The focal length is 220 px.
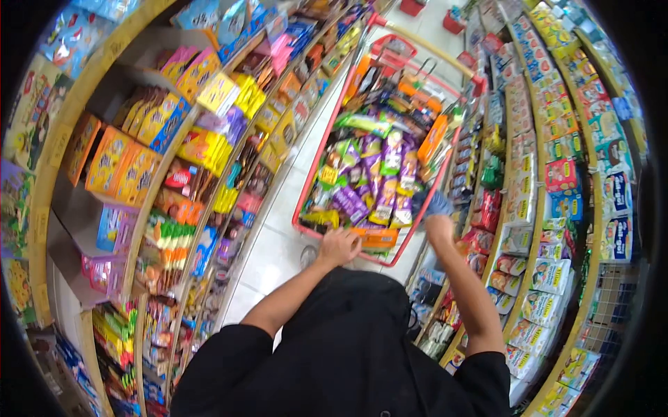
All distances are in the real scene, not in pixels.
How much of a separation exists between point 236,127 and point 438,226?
556 millimetres

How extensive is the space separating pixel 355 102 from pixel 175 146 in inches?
20.35

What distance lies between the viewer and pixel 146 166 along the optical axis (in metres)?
0.28

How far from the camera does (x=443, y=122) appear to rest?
502 mm

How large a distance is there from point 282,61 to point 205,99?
30.1 cm

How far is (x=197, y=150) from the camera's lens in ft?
1.45

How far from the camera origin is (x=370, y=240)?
59.7 centimetres

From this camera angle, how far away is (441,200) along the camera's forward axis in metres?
0.57

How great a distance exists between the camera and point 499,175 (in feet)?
3.03

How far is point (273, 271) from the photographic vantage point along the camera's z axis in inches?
48.59

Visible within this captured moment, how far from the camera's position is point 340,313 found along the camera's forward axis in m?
0.38

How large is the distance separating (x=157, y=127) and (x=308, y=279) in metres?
0.46

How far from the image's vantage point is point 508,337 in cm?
45.0

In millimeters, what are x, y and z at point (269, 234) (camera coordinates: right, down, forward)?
(-341, 152, 1240)

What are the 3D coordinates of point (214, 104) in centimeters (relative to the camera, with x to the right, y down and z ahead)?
(-22.7, -21.0, 35.3)

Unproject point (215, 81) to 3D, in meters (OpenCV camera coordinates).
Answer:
(-0.227, -0.260, 0.339)
